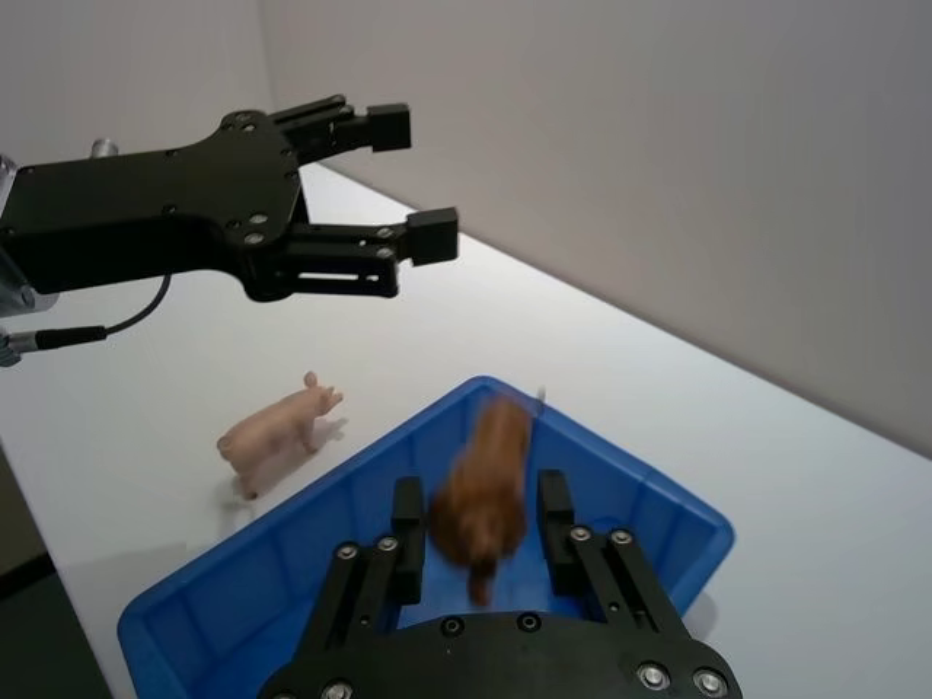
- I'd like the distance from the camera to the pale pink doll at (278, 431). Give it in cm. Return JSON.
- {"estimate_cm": 37.6}
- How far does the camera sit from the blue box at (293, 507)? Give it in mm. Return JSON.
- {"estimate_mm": 290}
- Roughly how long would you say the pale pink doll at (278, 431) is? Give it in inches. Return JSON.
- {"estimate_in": 3.4}
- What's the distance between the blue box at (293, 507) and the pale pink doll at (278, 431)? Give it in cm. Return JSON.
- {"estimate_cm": 9.6}
